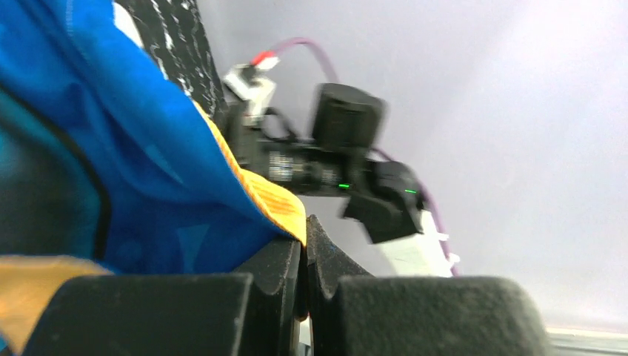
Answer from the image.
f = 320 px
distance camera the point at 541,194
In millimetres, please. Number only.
559
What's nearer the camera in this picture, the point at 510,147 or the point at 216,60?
point at 510,147
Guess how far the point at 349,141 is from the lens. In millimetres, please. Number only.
315
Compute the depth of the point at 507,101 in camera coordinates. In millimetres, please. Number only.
529
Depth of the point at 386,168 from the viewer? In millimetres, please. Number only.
346
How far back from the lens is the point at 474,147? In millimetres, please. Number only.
574
